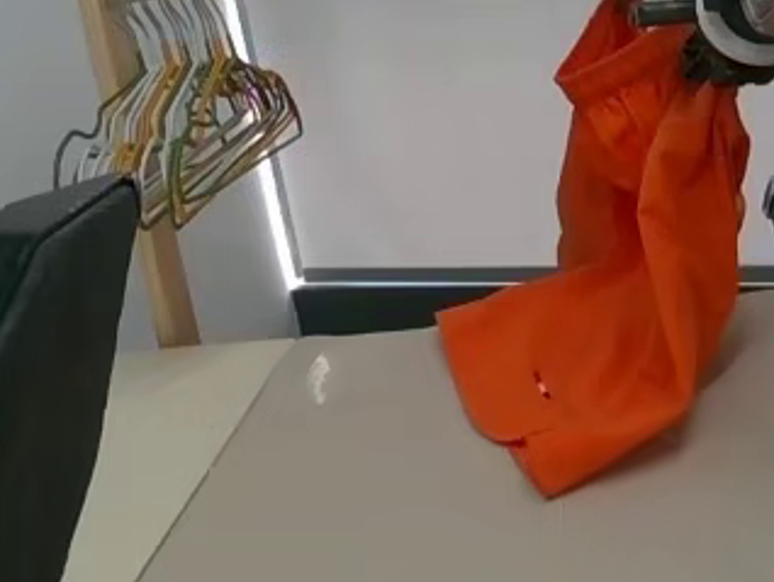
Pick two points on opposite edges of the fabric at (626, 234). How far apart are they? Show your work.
Real span: about 25.1 cm
Opposite edges: (516, 460), (699, 86)
Span in pixels = sqrt((699 - 516)^2 + (460 - 86)^2) = 416 px
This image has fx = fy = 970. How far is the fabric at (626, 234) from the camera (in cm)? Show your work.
Distance from the camera = focal length * real span / span in pixels = 970 * 25.1 / 416 = 58.5 cm
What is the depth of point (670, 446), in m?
0.55
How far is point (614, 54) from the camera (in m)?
0.61
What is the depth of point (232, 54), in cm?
86.1
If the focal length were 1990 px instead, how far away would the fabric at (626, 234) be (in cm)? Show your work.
Distance from the camera = focal length * real span / span in pixels = 1990 * 25.1 / 416 = 120.1 cm
